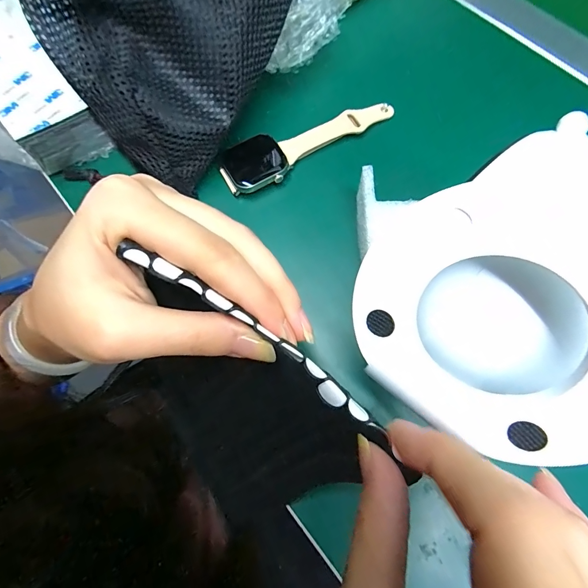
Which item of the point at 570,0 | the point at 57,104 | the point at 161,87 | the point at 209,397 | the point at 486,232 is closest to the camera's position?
the point at 486,232

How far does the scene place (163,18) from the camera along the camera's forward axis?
181 mm

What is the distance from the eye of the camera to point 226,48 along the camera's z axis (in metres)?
0.194

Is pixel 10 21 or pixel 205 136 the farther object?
pixel 10 21

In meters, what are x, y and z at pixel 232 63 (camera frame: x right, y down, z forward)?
(-0.035, -0.132, 0.198)

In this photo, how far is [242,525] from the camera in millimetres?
274

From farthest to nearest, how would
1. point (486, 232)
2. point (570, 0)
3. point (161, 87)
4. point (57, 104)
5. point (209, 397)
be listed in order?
point (570, 0)
point (209, 397)
point (57, 104)
point (161, 87)
point (486, 232)

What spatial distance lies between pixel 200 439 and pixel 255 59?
28.0 centimetres

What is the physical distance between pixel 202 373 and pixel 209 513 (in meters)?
0.105

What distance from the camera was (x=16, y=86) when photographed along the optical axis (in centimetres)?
23.0

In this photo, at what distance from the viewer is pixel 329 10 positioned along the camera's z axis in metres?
0.235

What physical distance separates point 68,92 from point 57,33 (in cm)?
5.5

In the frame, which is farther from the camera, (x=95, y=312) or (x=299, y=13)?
(x=299, y=13)

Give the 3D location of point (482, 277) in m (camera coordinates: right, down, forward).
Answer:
(0.061, -0.005, 0.112)

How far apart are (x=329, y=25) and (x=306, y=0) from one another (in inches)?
1.13

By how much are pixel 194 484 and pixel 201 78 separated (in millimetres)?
289

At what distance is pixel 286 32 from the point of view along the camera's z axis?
24.4cm

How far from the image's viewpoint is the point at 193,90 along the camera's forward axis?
0.677ft

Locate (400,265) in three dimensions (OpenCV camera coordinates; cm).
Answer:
(3.4, -0.9, 11.1)

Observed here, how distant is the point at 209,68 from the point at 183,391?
0.764 feet

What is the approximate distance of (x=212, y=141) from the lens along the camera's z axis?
220 millimetres

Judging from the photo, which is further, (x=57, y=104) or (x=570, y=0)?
(x=570, y=0)

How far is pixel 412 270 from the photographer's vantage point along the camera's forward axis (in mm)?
111
